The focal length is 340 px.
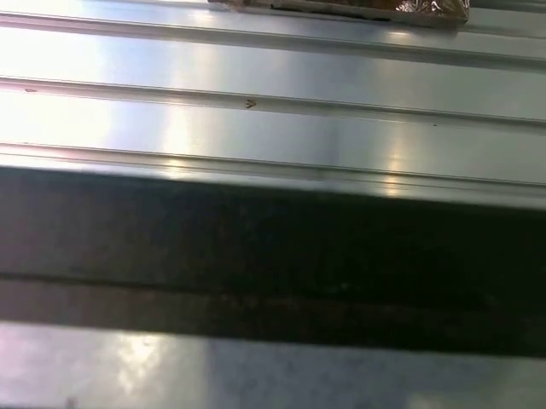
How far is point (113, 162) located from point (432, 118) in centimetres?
19.4

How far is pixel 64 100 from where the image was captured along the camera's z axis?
7.93 inches

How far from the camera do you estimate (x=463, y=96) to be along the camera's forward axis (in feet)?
0.686

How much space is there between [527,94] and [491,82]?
23mm

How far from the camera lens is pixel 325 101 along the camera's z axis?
0.207 m

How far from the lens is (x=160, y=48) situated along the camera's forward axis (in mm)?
206

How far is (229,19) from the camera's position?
20.7cm

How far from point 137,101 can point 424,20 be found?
0.182m

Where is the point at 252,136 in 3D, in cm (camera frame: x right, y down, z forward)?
(-1.1, -4.3, 20.2)

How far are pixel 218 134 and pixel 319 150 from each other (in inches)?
2.39

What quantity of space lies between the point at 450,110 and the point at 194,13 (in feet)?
0.553

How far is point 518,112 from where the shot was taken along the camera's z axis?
208mm

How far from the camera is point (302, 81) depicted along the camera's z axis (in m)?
0.208

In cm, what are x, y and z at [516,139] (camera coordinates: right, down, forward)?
(15.2, -4.3, 20.7)

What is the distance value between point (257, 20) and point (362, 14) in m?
0.064

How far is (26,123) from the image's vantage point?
197mm

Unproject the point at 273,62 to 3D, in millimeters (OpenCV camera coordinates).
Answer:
(2, -90, 208)

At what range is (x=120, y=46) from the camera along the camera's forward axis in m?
0.205
